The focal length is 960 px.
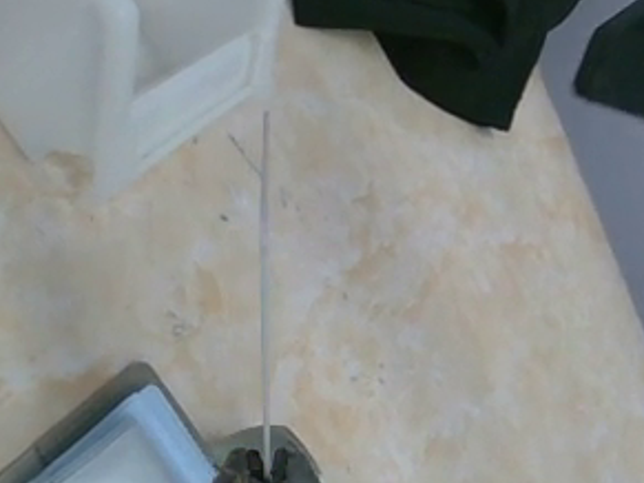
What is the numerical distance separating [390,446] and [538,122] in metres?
0.343

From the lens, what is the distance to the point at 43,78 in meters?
0.310

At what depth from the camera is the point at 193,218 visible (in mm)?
391

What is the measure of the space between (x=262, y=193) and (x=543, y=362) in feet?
0.776

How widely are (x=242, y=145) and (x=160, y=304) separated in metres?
0.103

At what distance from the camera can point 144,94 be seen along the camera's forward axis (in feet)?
1.076

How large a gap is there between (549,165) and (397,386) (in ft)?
0.964

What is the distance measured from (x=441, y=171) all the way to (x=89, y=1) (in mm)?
315

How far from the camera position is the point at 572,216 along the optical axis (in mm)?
690

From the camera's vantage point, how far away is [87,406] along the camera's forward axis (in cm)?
31.4

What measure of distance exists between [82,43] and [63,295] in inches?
3.40

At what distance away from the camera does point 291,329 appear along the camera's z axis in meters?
0.411

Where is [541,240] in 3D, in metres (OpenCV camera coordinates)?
(0.141, 0.001, 0.635)

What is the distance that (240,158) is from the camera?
427 mm

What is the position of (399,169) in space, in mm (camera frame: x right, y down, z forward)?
(41, -38, 531)

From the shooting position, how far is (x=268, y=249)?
420mm

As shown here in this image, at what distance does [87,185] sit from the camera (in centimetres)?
35.3

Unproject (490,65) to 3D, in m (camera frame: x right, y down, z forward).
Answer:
(0.095, -0.100, 0.572)
